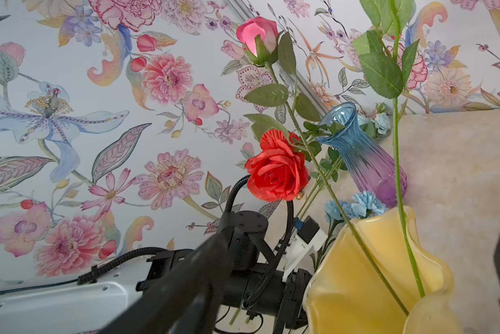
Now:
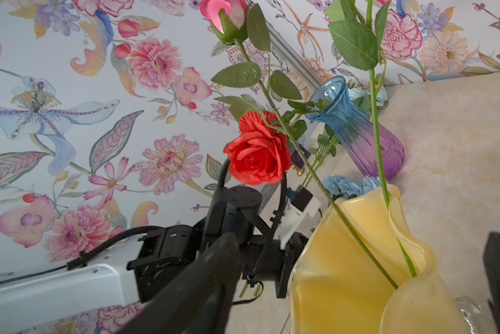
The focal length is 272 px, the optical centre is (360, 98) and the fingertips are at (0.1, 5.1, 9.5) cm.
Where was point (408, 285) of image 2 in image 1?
[425, 301]
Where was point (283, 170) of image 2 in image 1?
[300, 187]
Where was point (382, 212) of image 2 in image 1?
[396, 232]
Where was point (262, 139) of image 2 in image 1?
[283, 156]
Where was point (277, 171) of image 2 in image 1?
[294, 188]
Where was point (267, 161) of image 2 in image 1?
[286, 178]
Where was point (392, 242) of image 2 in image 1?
[403, 263]
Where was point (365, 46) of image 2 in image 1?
[390, 77]
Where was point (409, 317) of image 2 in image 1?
[427, 331]
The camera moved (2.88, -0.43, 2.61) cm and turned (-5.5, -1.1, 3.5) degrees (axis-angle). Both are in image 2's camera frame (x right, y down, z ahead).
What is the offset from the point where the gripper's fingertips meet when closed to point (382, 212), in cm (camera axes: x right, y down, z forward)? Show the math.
Same point in image 1: (396, 232)
Lens distortion: small
Corrected for the turn = (396, 232) rotated by (5.5, 1.1, -3.5) degrees = (407, 199)
Shift in x = 407 - 382 = 25 px
Pixels from centre = 407 - 360 = 47 px
Depth = (focal length × move right - pixels from centre × move ahead) / shift = (272 × 2.88 - 47 × 2.61) / 25 = (783.36 - 122.67) / 25 = 660.69 / 25 = 26.4 cm
Right of the camera ≈ 2.1 cm
Down from the camera ≈ 10.3 cm
Offset = (right, down, depth) - fingertips = (2.1, 10.3, 26.4) - (0.1, 5.1, 9.5) = (2.0, 5.2, 16.9) cm
If I closed now, would that point be between the fingertips? no
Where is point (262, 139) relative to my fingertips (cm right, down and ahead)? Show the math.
Same point in image 1: (283, 156)
Lens distortion: small
Corrected for the turn = (283, 156) rotated by (5.5, 1.1, -3.5) degrees = (293, 133)
Shift in x = 293 - 262 = 31 px
Pixels from centre = 293 - 360 = -67 px
Depth = (focal length × move right - pixels from centre × move ahead) / shift = (272 × 2.88 - (-67) × 2.61) / 31 = (783.36 - (-174.87)) / 31 = 958.23 / 31 = 30.9 cm
Right of the camera ≈ -11.2 cm
Down from the camera ≈ 4.3 cm
Offset = (right, down, depth) - fingertips = (-11.2, 4.3, 30.9) - (0.1, 5.1, 9.5) = (-11.3, -0.8, 21.4) cm
If I closed now, would that point be between the fingertips? no
